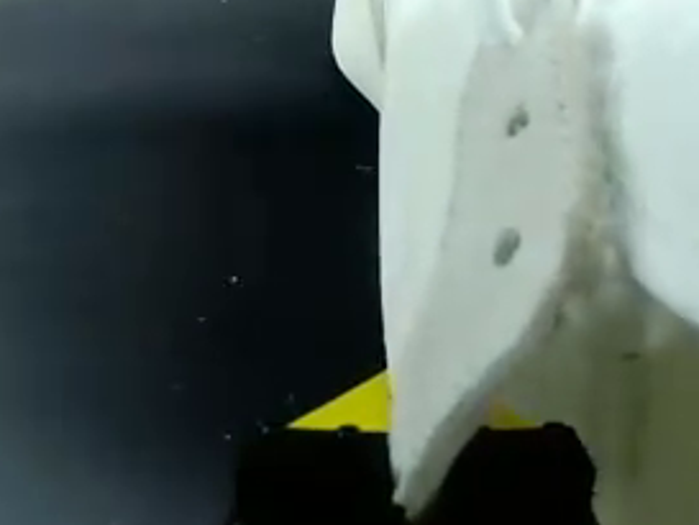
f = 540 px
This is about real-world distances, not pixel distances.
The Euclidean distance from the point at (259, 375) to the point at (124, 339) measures 5.8 centimeters.
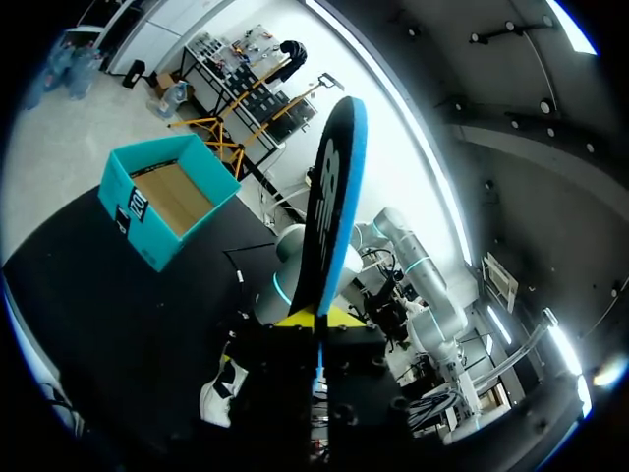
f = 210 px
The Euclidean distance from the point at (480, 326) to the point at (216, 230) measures 688.9 centimeters.
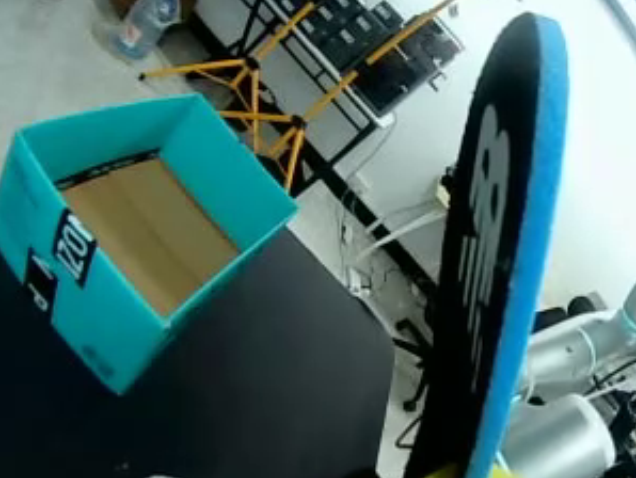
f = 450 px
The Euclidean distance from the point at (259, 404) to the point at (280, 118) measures 218.9 centimeters.
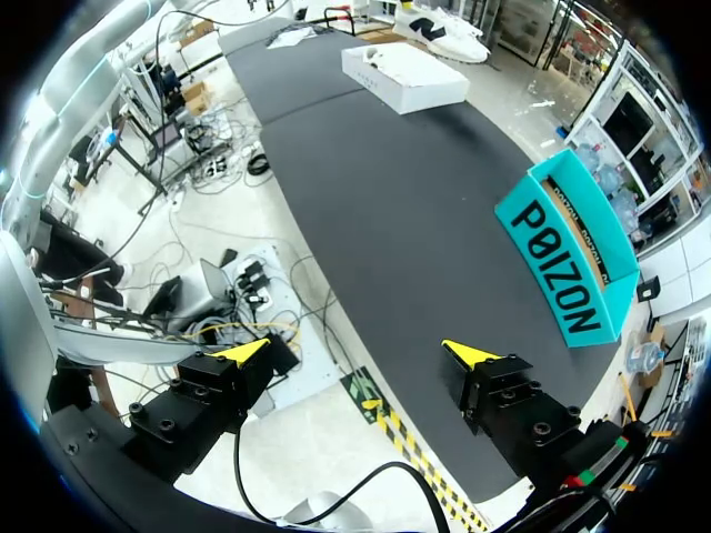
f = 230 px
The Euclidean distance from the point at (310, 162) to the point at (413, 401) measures 57.2 centimeters.
